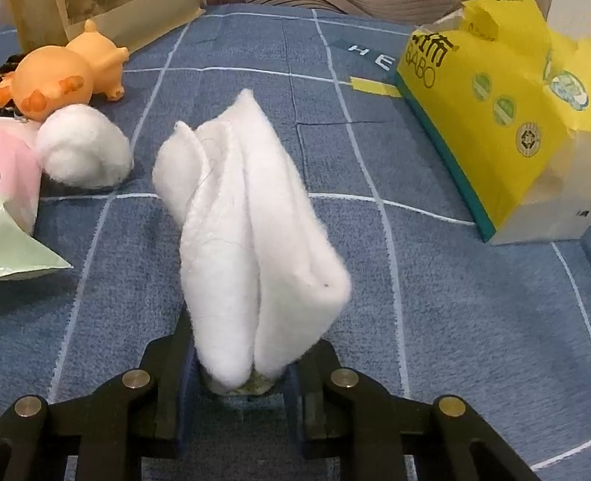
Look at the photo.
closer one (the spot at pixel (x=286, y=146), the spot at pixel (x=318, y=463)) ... the spot at pixel (x=318, y=463)
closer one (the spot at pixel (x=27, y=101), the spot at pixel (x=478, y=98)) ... the spot at pixel (x=27, y=101)
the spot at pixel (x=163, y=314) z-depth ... 4.7in
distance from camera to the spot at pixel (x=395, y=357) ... 5.0in
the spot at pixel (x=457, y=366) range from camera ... 5.0in
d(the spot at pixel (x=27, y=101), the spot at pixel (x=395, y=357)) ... 7.9in
